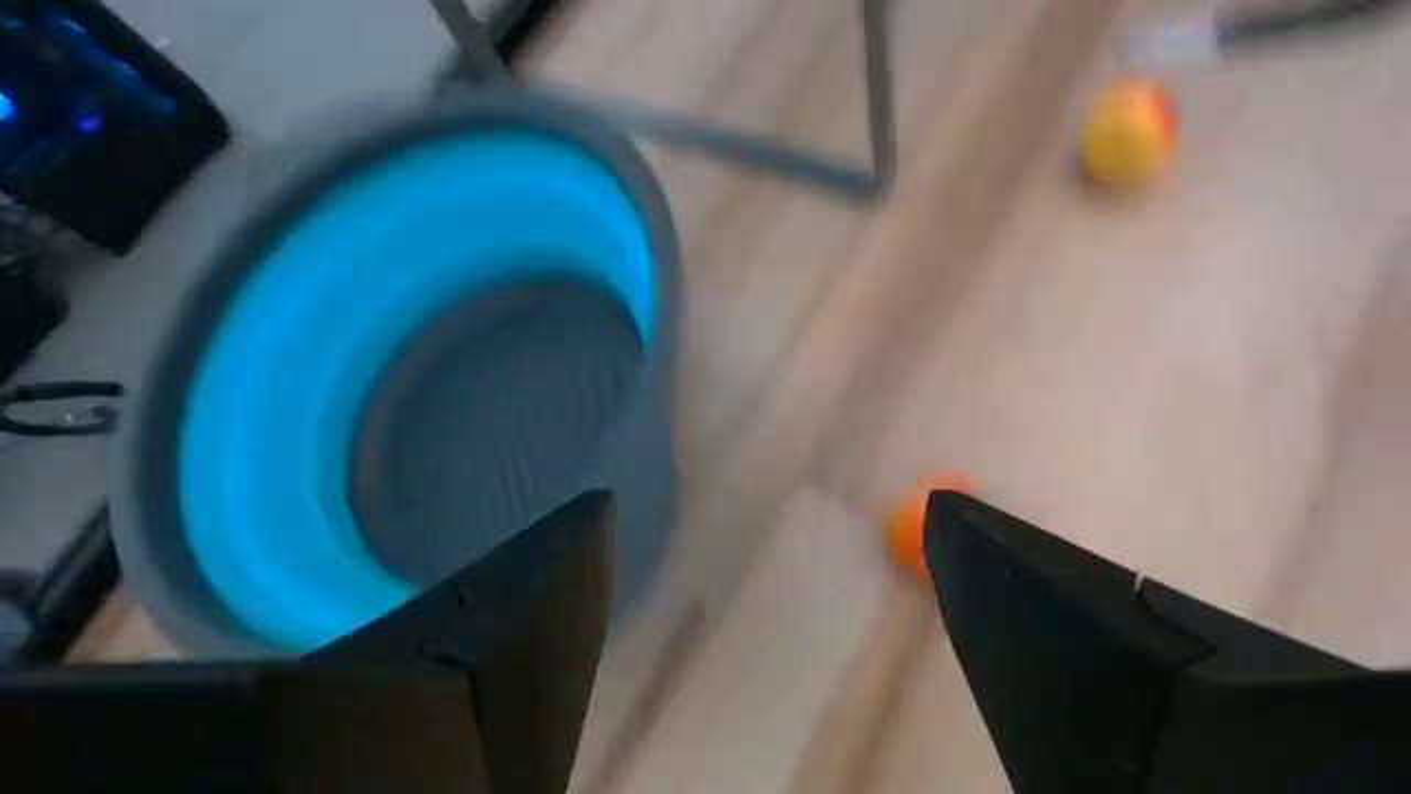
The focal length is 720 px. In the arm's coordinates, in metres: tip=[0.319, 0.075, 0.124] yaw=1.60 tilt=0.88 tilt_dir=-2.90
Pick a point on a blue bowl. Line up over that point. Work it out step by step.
Blue bowl: pixel (419, 420)
Where the gripper would land: (853, 661)
Error right in the image ~ -0.169 m
Error up in the image ~ 0.102 m
Image right, in the arm's axes = (cos(yaw), sin(yaw)) = (cos(1.60), sin(1.60)) = (-0.029, 1.000)
Image up, in the arm's axes = (-sin(yaw), cos(yaw)) = (-1.000, -0.029)
Move = error right * image right + error up * image up = -0.169 * (-0.029, 1.000) + 0.102 * (-1.000, -0.029) = (-0.097, -0.172) m
New position = tip + move = (0.319, 0.075) + (-0.097, -0.172) = (0.222, -0.097) m
Length of the move = sqrt((-0.097)**2 + (-0.172)**2) = 0.197 m
Lined up to begin with (within 0.02 m)? 0.197 >= 0.02, so no
